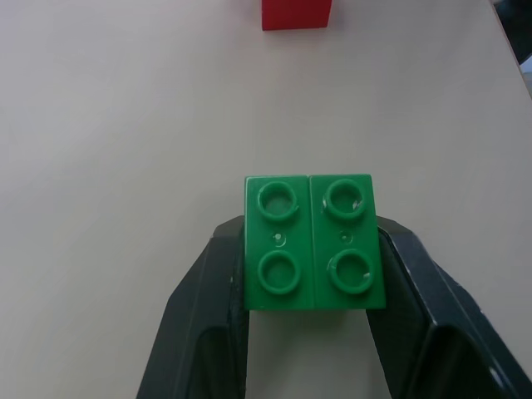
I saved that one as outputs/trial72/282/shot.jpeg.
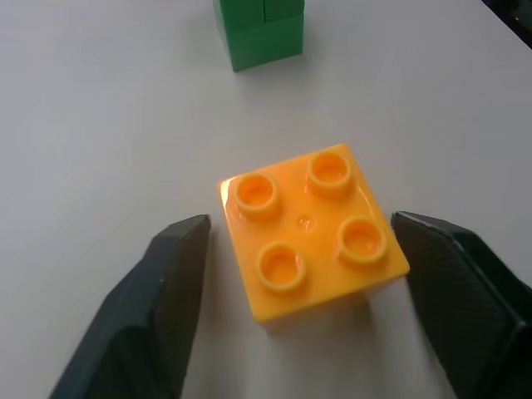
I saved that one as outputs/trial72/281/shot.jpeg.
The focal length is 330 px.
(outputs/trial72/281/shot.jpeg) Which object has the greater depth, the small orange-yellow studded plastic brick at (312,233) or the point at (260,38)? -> The point at (260,38), it's more distant.
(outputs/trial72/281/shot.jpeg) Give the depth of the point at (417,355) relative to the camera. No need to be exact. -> It's 8 cm away.
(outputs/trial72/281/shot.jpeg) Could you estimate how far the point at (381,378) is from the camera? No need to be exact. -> About 8 cm from the camera.
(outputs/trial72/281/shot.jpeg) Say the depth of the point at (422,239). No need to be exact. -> Estimated at 8 cm.
